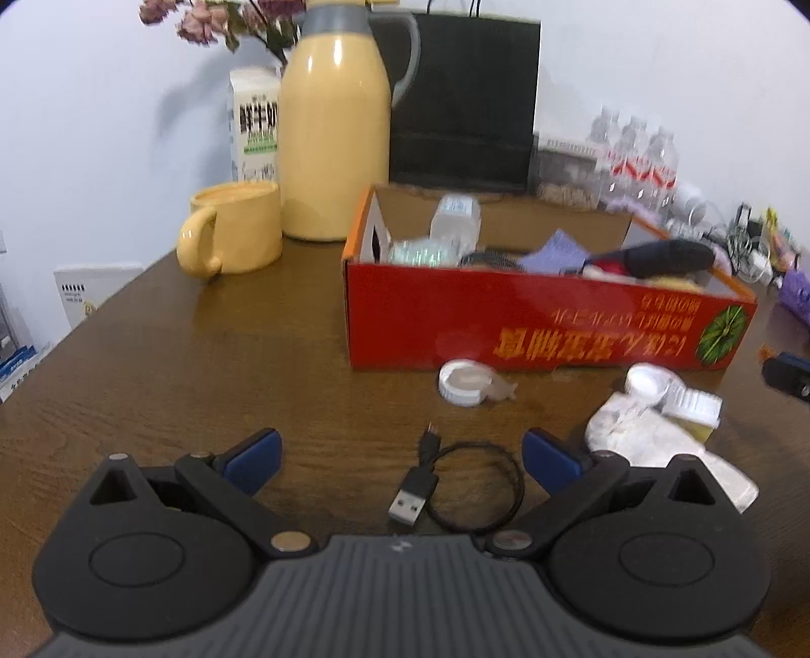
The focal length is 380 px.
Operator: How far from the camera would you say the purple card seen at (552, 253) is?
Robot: 40.3cm
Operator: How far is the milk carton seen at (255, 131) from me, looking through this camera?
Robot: 43.5cm
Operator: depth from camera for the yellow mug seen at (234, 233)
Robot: 32.4cm
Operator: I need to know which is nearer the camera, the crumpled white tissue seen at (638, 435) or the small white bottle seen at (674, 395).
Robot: the crumpled white tissue
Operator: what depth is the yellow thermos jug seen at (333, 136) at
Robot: 36.4cm
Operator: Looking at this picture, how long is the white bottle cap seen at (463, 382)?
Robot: 4.5cm
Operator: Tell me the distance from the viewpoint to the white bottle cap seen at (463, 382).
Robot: 20.9cm
